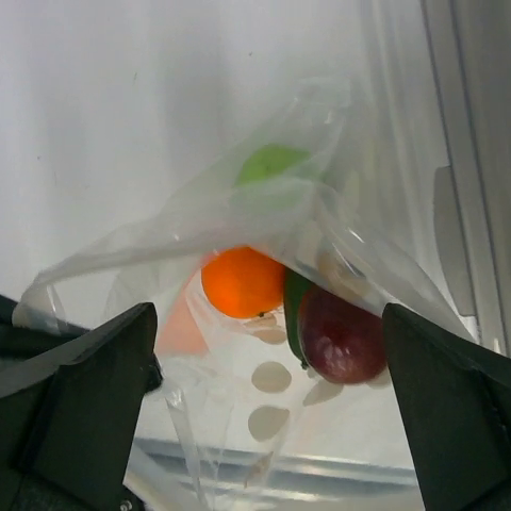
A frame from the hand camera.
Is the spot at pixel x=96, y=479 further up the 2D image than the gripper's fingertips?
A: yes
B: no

B

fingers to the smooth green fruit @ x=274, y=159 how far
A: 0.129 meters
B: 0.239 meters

B

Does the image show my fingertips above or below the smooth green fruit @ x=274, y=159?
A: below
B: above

A

